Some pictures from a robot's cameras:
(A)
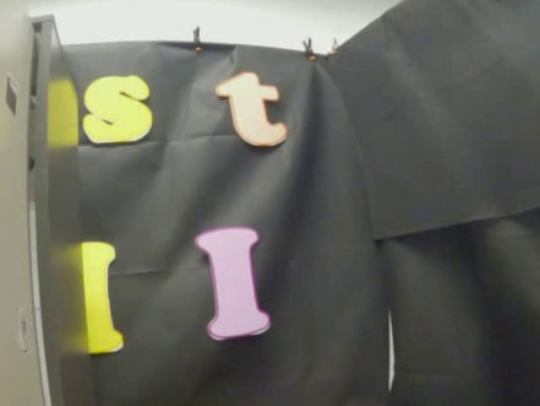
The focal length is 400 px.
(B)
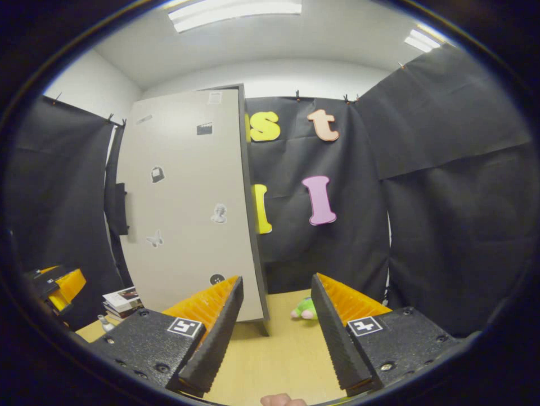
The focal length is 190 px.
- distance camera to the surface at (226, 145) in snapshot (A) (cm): 105.3
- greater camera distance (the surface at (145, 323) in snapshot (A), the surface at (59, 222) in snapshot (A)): surface at (145, 323) in snapshot (A)
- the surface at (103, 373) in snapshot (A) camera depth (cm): 78.0
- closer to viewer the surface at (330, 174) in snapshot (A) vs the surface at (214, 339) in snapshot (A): surface at (214, 339) in snapshot (A)
